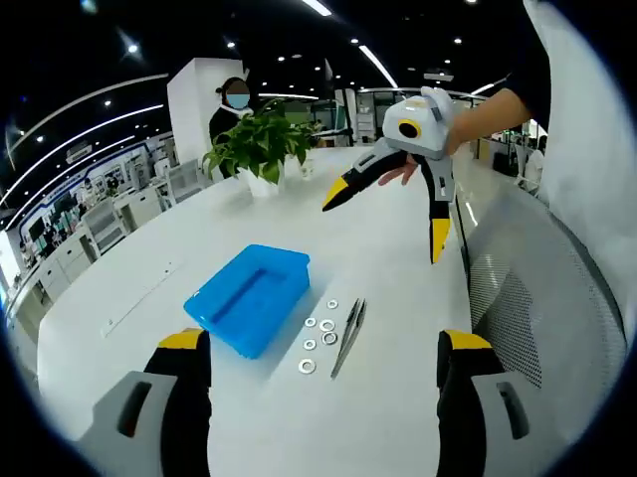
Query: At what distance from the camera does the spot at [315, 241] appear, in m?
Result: Approx. 0.43 m.
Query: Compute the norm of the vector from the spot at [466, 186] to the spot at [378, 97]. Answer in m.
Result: Approx. 3.53 m.
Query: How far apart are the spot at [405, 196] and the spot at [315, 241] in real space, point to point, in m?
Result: Approx. 0.34 m.
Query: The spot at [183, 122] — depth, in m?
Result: Approx. 2.51 m.
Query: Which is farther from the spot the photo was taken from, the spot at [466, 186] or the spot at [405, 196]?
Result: The spot at [466, 186].
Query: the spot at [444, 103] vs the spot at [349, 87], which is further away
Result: The spot at [349, 87].
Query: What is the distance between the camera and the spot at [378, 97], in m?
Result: Approx. 4.64 m.
